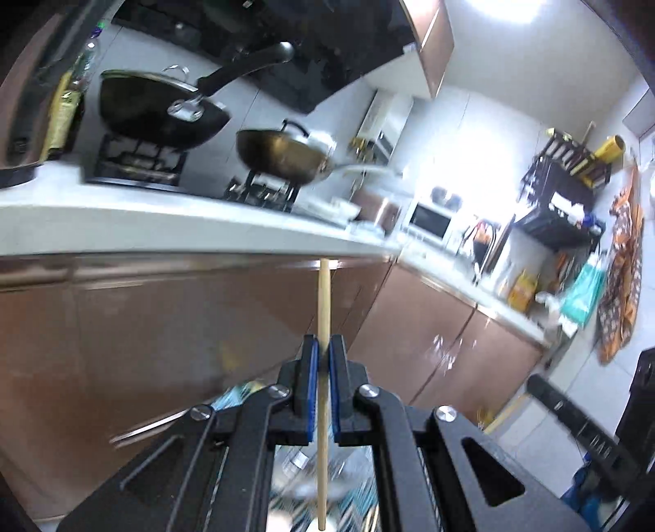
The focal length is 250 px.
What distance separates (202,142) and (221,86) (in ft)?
0.652

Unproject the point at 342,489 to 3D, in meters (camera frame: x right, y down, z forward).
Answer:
(0.028, 0.328, 0.279)

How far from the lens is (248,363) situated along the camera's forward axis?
1.653 feet

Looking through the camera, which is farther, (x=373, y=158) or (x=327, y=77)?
(x=373, y=158)

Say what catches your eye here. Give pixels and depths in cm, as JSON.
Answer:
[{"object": "pale wooden chopstick", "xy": [324, 310], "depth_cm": 13.2}]

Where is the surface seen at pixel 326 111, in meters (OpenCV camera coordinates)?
(0.010, -0.831, 1.083)

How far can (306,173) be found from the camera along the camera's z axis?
65.3 centimetres

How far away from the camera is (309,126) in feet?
3.463

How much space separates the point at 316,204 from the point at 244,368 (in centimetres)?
90.0

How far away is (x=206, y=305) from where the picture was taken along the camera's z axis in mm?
327

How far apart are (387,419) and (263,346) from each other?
0.500m

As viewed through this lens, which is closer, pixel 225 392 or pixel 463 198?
pixel 225 392

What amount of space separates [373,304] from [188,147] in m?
1.054

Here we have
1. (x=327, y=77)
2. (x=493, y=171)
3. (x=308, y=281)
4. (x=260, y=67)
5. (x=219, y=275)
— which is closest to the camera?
(x=260, y=67)

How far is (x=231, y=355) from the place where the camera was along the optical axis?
43.7 centimetres

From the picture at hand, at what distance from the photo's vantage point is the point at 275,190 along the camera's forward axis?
73.3 centimetres

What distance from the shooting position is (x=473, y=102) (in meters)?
1.293

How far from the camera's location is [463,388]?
1011 mm
